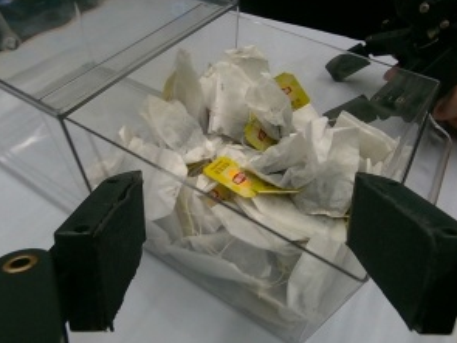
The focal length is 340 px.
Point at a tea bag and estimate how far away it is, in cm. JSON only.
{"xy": [321, 197], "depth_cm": 19.3}
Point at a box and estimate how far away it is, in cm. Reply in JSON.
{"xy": [45, 70], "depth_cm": 33.7}
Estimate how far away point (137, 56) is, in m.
0.19
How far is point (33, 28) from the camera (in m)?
0.31
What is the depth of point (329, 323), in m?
0.20
